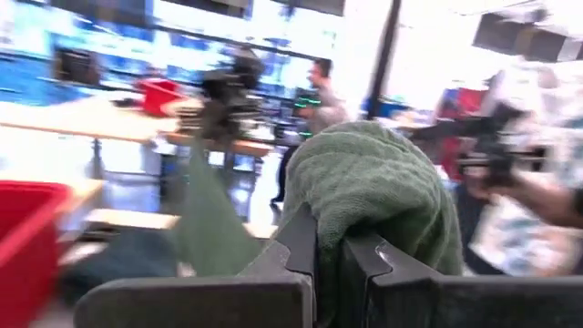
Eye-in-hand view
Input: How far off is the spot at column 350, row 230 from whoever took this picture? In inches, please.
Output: 3.2 in.
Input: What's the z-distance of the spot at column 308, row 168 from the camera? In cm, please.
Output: 10.4 cm.
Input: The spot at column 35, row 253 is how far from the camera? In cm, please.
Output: 50.4 cm.
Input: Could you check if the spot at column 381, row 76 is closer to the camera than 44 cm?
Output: No.
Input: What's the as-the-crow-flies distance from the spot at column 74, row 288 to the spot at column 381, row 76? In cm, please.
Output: 85.7 cm.
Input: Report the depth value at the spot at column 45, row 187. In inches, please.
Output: 23.1 in.
